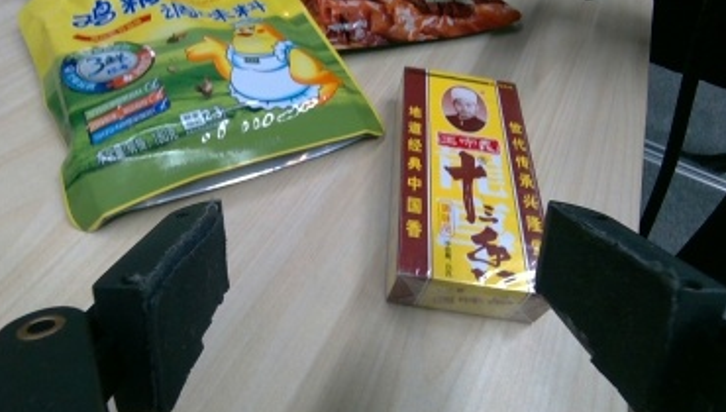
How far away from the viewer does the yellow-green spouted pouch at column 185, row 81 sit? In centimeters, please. Approximately 18.8 cm
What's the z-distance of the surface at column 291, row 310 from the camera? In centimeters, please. Approximately 15.8 cm
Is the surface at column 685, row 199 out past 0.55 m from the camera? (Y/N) Y
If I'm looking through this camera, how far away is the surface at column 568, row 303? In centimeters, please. Approximately 8.8 cm
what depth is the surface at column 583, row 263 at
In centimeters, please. Approximately 8.3 cm
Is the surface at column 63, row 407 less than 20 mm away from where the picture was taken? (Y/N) N
